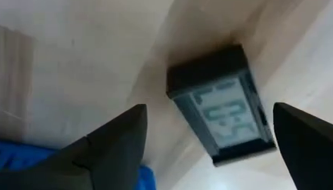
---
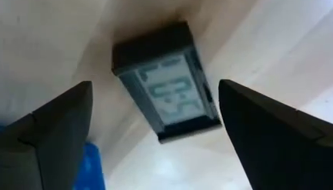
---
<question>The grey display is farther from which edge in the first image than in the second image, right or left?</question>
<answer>Left.</answer>
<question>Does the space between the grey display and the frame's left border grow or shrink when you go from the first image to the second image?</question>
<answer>Shrink.</answer>
